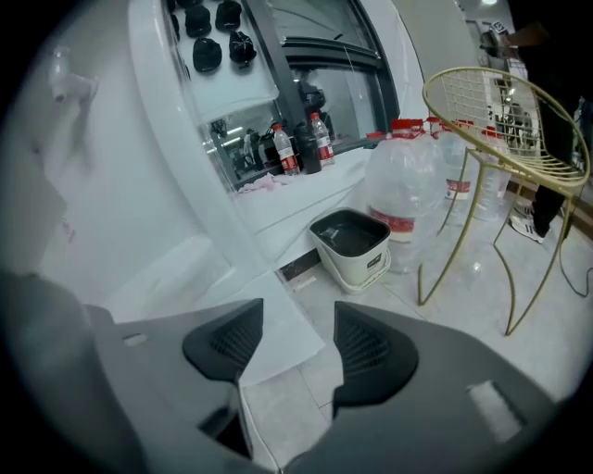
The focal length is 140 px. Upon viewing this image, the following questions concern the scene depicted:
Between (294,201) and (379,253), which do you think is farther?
(294,201)

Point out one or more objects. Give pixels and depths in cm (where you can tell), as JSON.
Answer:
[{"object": "cream bin", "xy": [352, 245], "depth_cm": 47.5}, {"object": "thin gold wire chair", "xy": [500, 130]}, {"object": "water dispenser", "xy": [140, 186]}, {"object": "cabinet door", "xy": [288, 319]}]

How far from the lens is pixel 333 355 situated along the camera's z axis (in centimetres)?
33.7

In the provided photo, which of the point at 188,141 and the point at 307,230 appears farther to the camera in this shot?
the point at 307,230

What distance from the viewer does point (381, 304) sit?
0.412 meters

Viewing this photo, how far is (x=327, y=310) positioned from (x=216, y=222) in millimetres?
488

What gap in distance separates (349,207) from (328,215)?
92 millimetres

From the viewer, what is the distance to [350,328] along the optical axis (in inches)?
3.06

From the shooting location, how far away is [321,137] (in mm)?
493

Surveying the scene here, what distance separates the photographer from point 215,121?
0.525 m

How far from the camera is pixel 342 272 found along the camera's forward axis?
400mm

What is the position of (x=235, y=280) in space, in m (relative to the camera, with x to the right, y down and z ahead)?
(-0.059, 0.044, 0.123)

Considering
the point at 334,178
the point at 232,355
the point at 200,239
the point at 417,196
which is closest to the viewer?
the point at 232,355

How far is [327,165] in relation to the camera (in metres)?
0.558

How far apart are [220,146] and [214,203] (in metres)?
0.803

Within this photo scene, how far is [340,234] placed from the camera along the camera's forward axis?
0.537 meters

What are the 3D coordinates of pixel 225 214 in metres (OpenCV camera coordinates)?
(-0.056, -0.016, 0.101)

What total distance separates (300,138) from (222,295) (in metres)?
0.554
